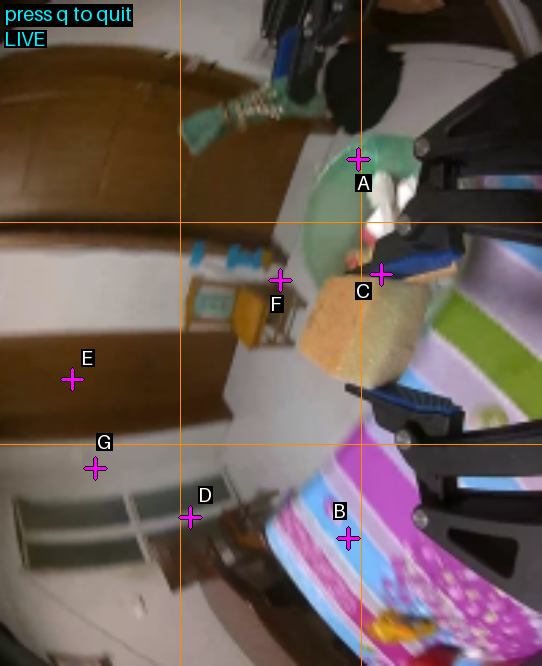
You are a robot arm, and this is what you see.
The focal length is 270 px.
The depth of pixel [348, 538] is 0.30 meters.
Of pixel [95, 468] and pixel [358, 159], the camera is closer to pixel [358, 159].
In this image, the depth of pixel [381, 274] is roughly 0.09 meters.
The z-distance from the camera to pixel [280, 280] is 1.52 meters.
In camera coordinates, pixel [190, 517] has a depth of 1.80 meters.
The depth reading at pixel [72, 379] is 1.37 meters.
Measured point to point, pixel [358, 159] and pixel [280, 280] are 1.24 meters apart.
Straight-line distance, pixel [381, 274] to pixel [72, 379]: 1.84 meters.
